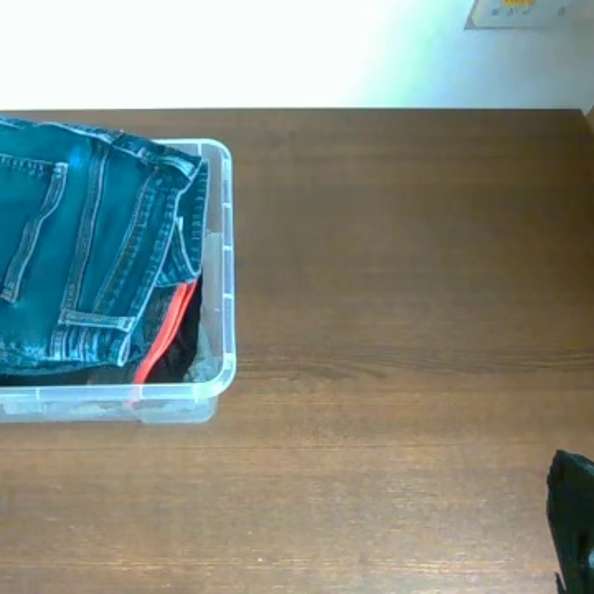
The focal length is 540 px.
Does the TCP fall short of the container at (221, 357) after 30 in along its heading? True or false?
false
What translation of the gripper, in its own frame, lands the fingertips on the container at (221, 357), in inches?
left 1.0; down 6.2; forward 12.1
